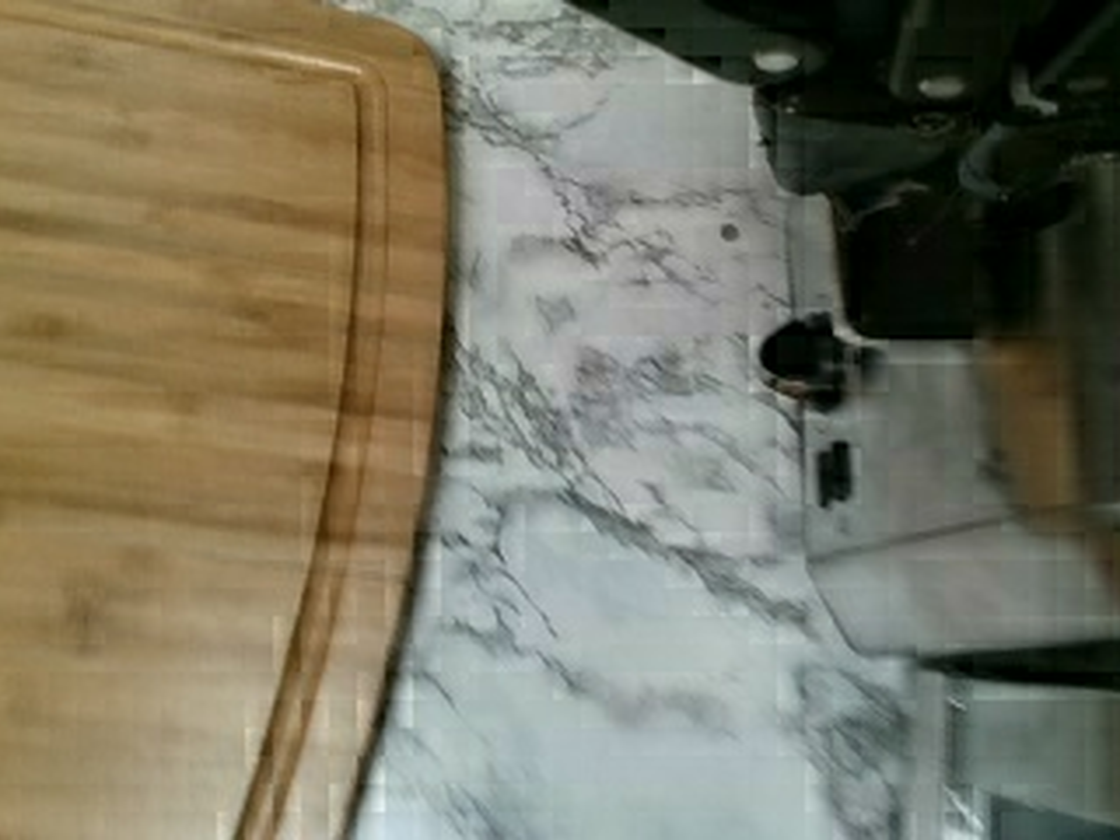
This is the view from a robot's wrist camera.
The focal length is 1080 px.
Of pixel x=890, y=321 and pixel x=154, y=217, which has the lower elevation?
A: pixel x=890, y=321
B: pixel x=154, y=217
B

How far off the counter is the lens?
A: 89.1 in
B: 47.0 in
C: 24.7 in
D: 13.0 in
D

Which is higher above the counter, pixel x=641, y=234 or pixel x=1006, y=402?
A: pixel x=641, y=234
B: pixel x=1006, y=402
B

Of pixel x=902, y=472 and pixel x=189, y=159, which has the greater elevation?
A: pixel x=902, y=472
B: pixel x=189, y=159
A

